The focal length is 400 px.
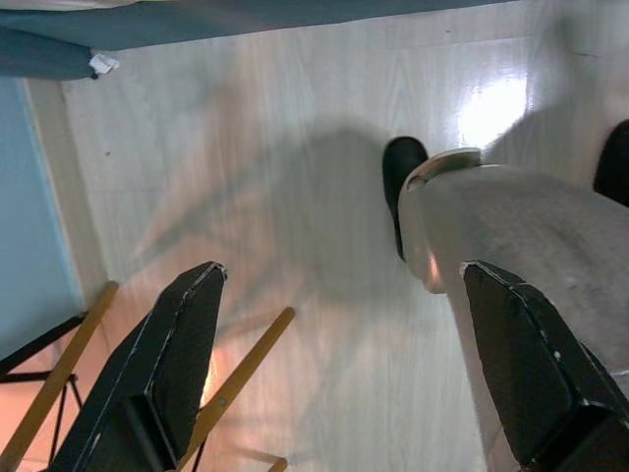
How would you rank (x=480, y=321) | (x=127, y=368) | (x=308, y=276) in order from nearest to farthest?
(x=127, y=368) → (x=480, y=321) → (x=308, y=276)

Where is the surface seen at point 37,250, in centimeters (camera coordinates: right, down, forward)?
(-44.7, 2.6, 63.5)

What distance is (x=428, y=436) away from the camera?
2.383 ft

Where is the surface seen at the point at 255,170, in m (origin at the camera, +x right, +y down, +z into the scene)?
(-0.102, -0.103, 0.651)

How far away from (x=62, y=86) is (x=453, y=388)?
0.843 meters

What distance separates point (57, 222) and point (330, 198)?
458 millimetres

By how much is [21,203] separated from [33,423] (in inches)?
12.53

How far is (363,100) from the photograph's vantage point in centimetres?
59.1

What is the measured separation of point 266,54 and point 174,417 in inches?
23.85

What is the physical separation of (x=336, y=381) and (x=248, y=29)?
1.948 ft

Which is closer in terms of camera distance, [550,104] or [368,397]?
[550,104]

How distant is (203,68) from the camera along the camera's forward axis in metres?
0.622

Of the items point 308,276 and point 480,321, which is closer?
point 480,321

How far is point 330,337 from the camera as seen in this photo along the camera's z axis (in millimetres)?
701

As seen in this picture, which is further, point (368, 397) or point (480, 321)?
point (368, 397)

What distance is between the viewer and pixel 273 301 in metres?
0.703

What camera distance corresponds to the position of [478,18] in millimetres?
536

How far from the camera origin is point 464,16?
539 millimetres

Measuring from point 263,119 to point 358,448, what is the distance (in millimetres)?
623

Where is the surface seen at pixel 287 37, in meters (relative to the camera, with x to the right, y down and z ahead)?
(-0.045, -0.288, 0.585)

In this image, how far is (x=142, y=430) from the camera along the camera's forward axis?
68 mm

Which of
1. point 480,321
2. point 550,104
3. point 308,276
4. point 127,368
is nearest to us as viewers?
point 127,368

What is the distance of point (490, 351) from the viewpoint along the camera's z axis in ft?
0.318
